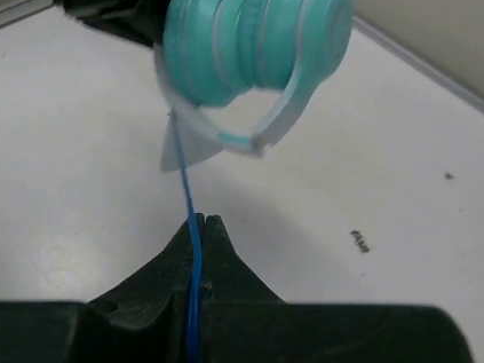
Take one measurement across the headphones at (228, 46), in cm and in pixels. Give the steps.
Physical span ~ 11.0 cm
Edges: (166, 24), (322, 80)
Apparent span = sqrt((322 - 166)**2 + (80 - 24)**2) = 166 px
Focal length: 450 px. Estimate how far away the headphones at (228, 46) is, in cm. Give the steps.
Depth = focal length * physical span / apparent span = 450 * 11.0 / 166 = 29.8 cm
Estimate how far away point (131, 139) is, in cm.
54.6
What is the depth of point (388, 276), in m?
0.483
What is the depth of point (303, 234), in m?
0.500
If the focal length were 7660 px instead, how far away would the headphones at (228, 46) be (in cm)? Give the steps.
Depth = focal length * physical span / apparent span = 7660 * 11.0 / 166 = 507.6 cm
